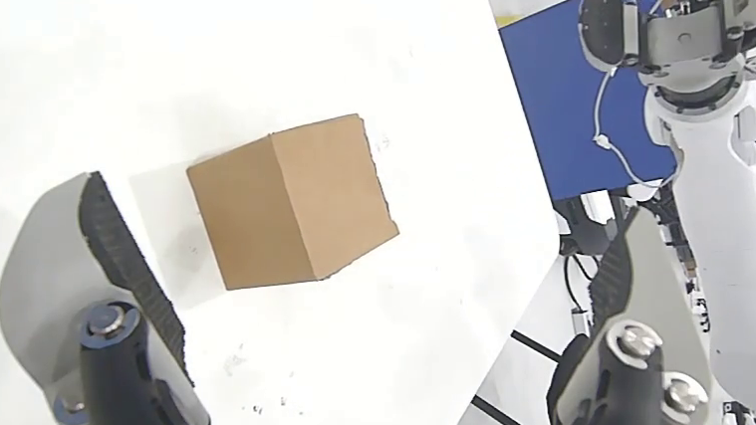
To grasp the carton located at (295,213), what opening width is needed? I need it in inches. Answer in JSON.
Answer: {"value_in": 4.4}
